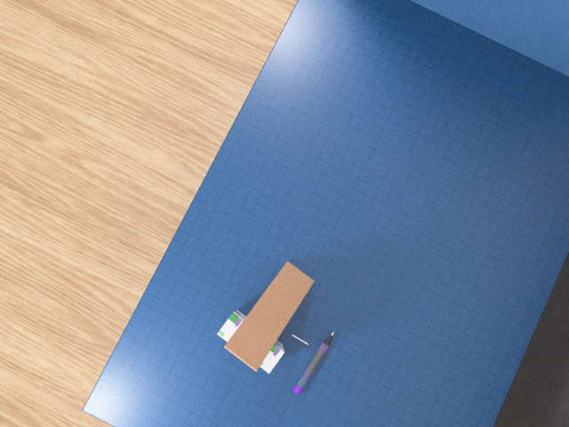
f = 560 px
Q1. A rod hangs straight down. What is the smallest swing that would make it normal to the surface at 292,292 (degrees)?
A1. 44°

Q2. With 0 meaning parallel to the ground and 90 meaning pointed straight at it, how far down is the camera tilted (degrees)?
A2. 83°

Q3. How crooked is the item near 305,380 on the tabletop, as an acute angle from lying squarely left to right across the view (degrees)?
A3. 57°

